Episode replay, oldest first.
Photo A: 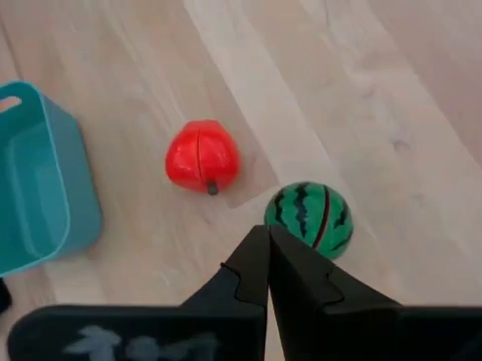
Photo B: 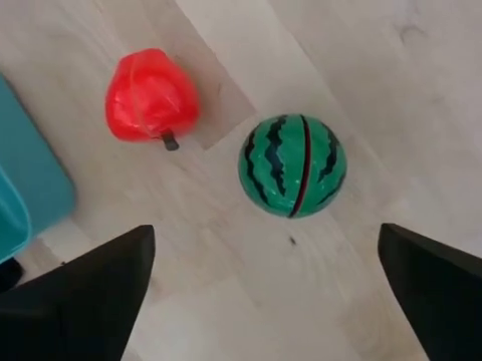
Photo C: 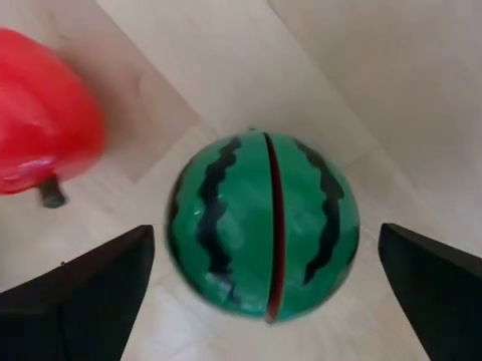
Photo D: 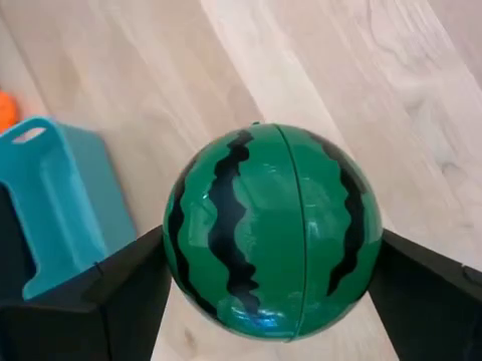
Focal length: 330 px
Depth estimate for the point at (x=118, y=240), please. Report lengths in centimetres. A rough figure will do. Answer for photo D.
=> The distance from the camera to the point at (x=118, y=240) comes out to 28 centimetres.
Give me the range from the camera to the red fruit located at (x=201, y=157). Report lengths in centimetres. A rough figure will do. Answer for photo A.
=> Relative to the camera, the red fruit located at (x=201, y=157) sits at a depth of 24 centimetres.
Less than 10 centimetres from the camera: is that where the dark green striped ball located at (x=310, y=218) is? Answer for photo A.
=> Nope.
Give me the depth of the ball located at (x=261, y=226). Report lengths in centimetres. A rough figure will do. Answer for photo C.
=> The depth at the ball located at (x=261, y=226) is 8 centimetres.
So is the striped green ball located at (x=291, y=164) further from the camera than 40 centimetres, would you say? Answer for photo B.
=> Nope.
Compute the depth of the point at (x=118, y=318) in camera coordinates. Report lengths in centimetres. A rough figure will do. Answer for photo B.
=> The point at (x=118, y=318) has a depth from the camera of 8 centimetres.
